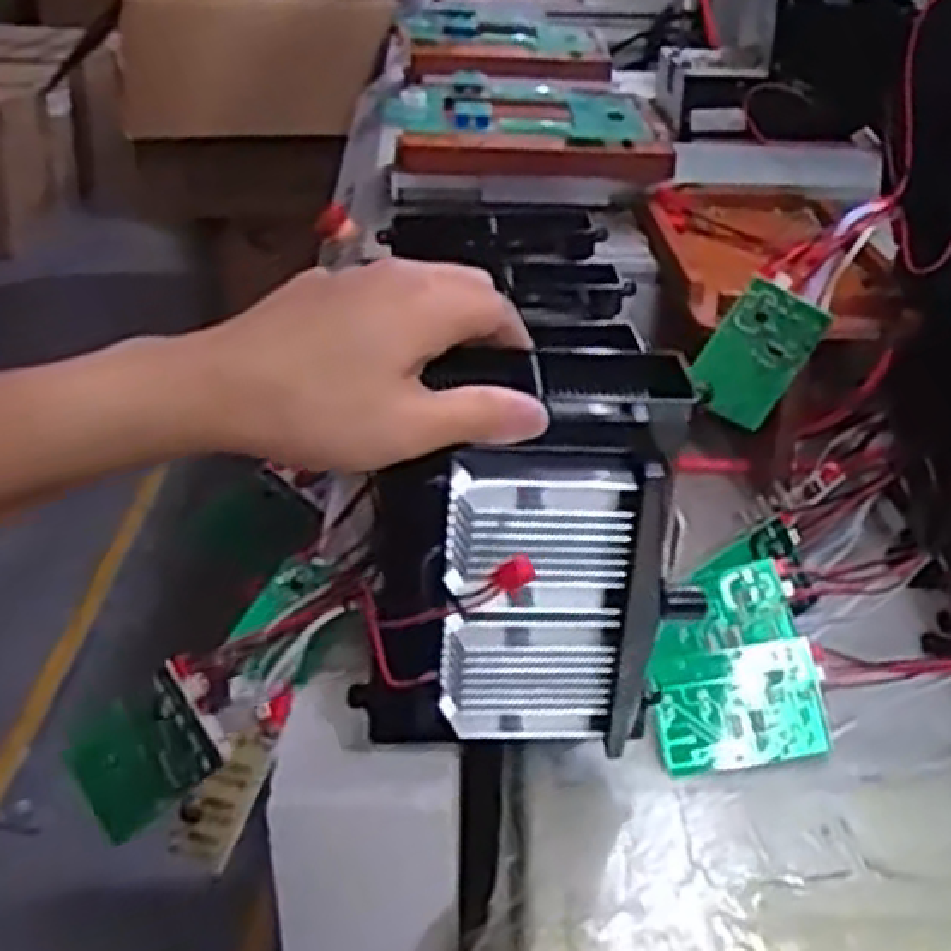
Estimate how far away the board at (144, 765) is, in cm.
58.9
